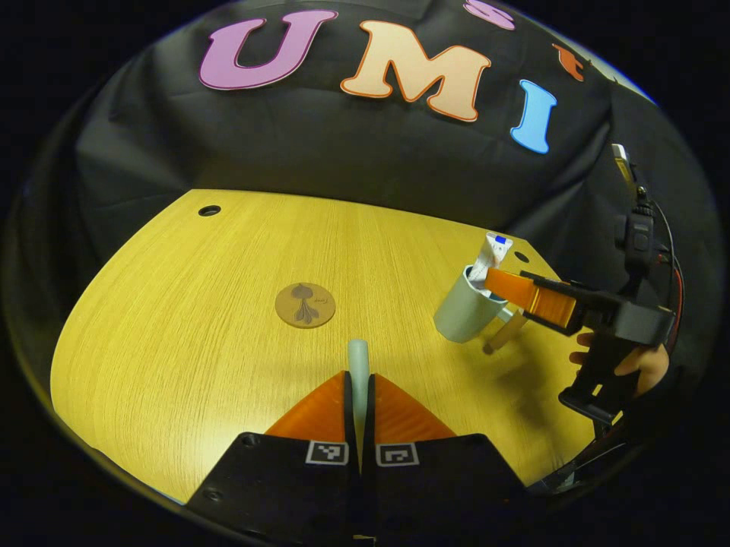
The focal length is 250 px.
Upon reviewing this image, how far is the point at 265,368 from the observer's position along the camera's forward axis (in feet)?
0.755

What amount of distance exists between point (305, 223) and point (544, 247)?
2.326 ft

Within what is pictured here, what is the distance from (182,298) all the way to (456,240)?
0.574m

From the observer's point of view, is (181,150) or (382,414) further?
(181,150)

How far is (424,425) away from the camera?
0.085m

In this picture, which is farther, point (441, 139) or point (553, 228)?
point (553, 228)

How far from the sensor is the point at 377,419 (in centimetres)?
9.2

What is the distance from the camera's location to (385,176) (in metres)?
0.562

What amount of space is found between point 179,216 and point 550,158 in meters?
1.000

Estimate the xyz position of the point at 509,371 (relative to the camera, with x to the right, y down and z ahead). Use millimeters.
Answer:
(213, 163, 283)

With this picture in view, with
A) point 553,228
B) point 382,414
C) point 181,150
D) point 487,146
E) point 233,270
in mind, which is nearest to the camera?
point 382,414

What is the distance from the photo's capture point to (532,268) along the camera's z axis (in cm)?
53.6

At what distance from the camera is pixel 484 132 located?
46.3cm

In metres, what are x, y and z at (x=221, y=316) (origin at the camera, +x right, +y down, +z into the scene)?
(-0.182, 0.061, 0.266)

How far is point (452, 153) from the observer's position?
1.696 feet

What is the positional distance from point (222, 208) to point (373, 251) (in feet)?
1.181

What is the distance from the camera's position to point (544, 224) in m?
0.580

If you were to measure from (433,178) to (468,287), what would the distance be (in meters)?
0.429

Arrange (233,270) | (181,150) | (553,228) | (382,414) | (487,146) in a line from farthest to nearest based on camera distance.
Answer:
(553,228), (487,146), (181,150), (233,270), (382,414)

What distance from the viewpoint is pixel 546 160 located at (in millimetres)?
495

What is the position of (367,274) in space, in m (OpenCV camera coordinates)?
(0.004, 0.002, 0.384)

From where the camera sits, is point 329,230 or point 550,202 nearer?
point 329,230

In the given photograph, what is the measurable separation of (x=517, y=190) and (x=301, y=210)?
1.966 feet
